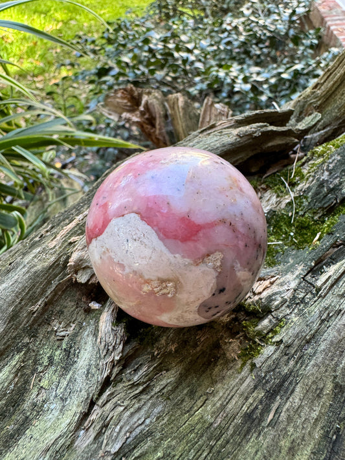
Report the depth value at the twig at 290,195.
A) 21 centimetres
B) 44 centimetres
A)
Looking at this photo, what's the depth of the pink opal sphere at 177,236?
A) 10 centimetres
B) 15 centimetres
B)
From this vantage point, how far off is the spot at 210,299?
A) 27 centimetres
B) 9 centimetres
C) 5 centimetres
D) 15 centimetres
D)
